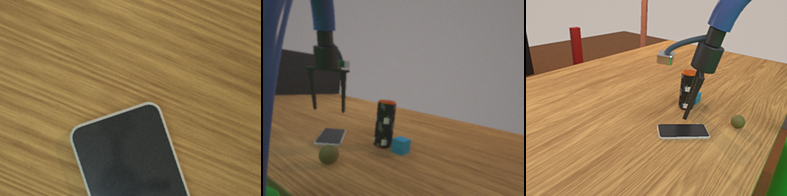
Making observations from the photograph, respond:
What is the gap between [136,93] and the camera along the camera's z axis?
212 millimetres

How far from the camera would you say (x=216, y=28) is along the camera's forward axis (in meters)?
0.220

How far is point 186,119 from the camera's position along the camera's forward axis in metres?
0.212

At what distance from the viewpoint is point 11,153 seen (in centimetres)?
20.3

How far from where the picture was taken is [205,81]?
21.5 centimetres
